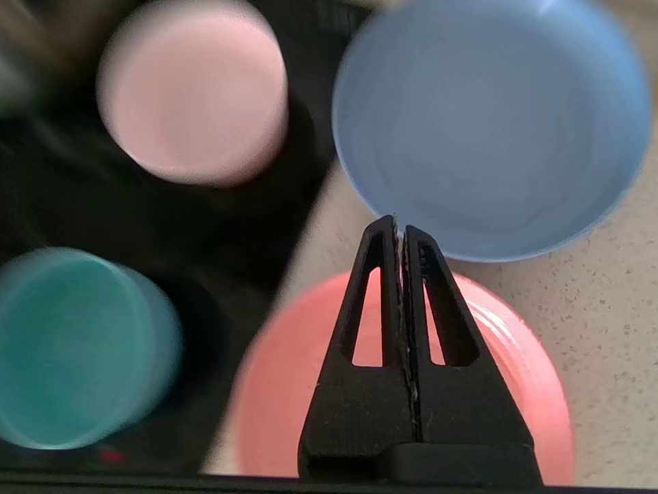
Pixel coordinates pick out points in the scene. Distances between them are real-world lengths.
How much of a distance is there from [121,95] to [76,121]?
8.2cm

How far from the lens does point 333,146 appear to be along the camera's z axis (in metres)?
0.330

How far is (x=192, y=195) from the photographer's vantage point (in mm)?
336

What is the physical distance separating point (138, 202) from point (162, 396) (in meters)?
0.143

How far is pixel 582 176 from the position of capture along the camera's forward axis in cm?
29.3

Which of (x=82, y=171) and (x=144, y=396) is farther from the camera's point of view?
(x=82, y=171)

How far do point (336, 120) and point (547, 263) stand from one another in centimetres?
17.5

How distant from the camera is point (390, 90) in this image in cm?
33.0

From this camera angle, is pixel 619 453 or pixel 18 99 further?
pixel 18 99

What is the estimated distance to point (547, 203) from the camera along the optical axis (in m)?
0.296

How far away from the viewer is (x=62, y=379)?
0.309m

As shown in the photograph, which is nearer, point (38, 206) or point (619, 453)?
point (619, 453)

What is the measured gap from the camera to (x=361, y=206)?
319 millimetres

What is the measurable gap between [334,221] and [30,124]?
0.259m

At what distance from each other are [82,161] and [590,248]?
0.380 m

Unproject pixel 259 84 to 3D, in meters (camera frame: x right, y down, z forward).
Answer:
(-0.049, -0.116, 0.323)

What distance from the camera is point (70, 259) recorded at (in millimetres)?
280

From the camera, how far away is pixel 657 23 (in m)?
0.312

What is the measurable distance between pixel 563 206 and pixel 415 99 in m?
0.131

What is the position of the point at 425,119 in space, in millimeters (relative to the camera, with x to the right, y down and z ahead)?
(72, -94, 325)

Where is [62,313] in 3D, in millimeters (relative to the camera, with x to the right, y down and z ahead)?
(-183, 46, 314)
